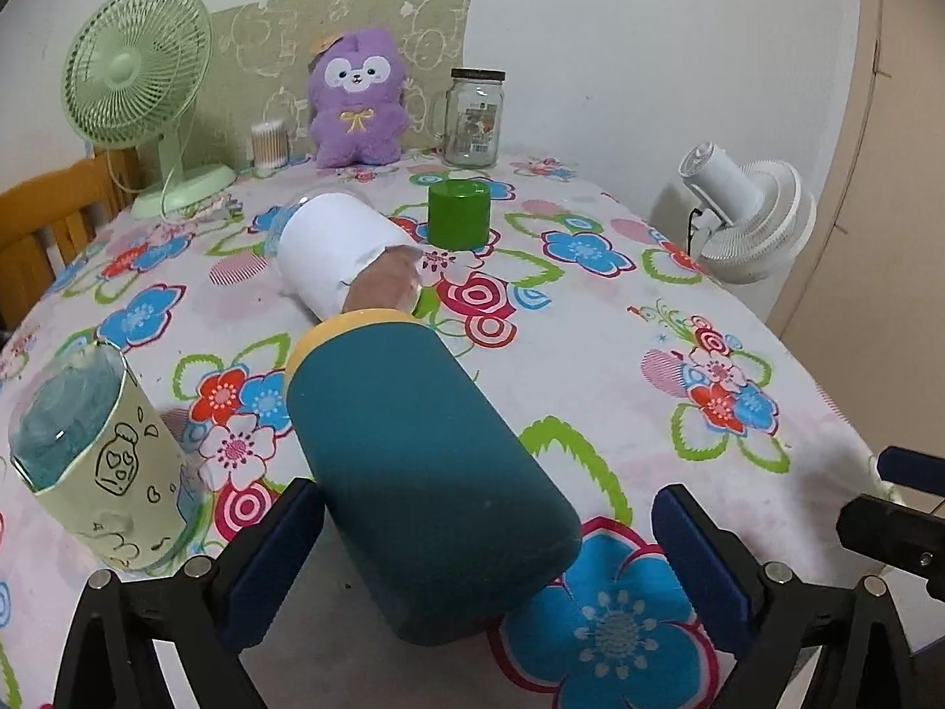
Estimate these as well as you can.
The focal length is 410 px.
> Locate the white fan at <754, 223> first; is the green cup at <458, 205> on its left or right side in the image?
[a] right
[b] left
b
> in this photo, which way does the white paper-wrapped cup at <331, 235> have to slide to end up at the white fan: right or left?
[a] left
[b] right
b
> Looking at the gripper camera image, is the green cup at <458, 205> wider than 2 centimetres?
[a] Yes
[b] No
a
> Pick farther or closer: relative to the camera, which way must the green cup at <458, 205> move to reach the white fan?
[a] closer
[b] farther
b
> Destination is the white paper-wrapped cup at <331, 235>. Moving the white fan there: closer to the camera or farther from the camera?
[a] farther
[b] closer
b
